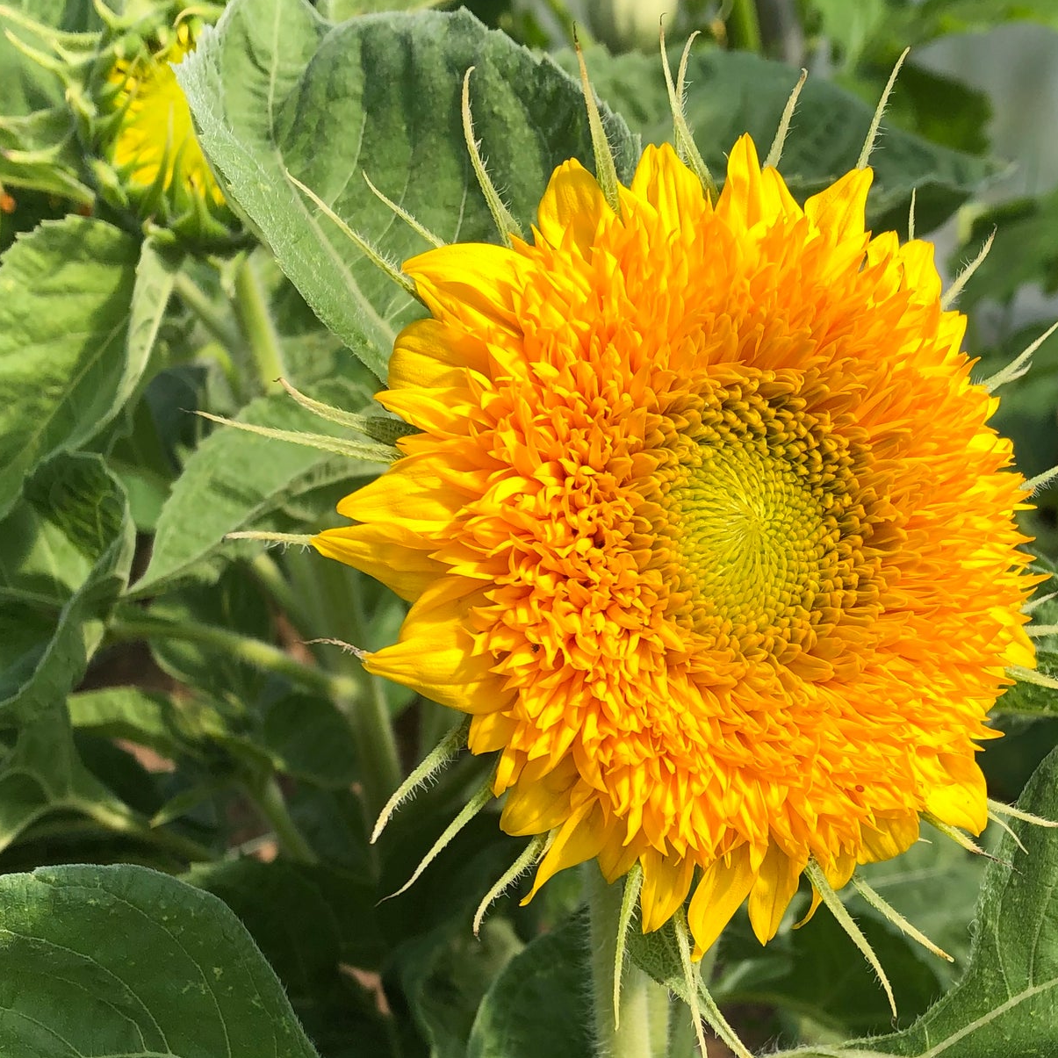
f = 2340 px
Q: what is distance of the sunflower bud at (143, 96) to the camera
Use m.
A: Its depth is about 0.558 m.
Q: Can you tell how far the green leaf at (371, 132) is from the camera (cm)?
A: Around 48.7 cm.
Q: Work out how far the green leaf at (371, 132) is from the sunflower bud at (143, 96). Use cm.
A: Around 9.9 cm.
